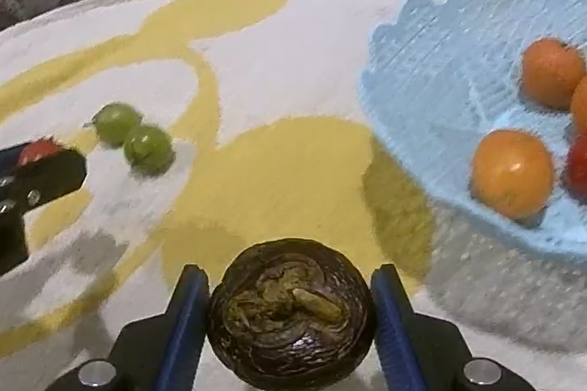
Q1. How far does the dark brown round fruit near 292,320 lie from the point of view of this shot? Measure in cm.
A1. Looks like 10.7 cm.

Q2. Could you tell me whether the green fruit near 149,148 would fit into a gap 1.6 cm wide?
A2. no

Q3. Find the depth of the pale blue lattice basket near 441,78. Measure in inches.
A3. Estimated at 9.8 in.

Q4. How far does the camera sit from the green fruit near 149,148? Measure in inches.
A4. It's roughly 11.1 in from the lens.

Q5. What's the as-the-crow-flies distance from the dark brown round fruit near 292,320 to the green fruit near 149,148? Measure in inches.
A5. Around 7.7 in.

